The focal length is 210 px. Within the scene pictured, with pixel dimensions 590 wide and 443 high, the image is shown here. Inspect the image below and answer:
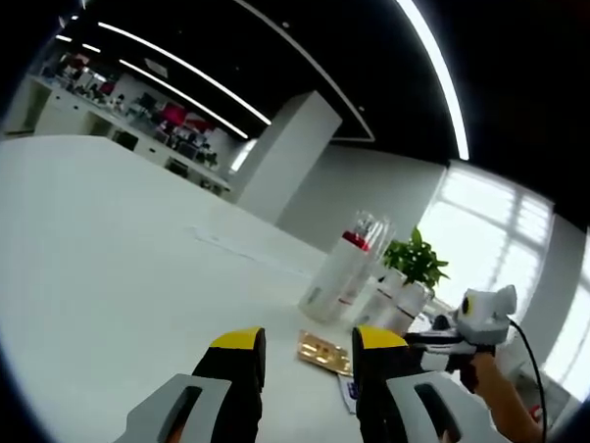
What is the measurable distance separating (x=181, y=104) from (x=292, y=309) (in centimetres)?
573.3

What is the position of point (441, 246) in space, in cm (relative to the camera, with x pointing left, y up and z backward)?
(-169.6, -26.9, -196.7)

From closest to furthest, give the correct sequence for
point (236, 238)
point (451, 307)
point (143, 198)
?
point (143, 198) < point (236, 238) < point (451, 307)

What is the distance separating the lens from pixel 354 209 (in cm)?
301.8

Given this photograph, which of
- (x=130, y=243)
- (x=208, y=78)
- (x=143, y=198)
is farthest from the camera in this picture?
(x=208, y=78)

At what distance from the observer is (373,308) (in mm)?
276

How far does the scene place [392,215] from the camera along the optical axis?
8.363ft

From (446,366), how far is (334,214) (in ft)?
10.302

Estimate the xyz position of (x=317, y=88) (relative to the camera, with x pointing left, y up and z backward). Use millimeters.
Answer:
(-305, 2004, -2657)

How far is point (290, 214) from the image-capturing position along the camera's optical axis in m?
3.967

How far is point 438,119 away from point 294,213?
9.505ft

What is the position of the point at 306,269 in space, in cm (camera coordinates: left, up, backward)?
(-3.1, -13.3, -57.1)

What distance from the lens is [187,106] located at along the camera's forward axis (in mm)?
4191

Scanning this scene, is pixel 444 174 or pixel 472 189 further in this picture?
pixel 444 174

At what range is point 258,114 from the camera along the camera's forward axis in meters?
4.204

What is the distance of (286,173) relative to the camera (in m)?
2.880

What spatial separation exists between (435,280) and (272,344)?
932 millimetres

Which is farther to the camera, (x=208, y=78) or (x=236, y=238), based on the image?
(x=208, y=78)

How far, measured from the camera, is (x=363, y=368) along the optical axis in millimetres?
67

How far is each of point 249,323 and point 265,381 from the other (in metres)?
0.072

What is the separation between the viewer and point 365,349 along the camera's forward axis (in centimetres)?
7.8

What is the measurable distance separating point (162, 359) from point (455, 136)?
2600mm

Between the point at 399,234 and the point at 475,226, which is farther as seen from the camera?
the point at 399,234
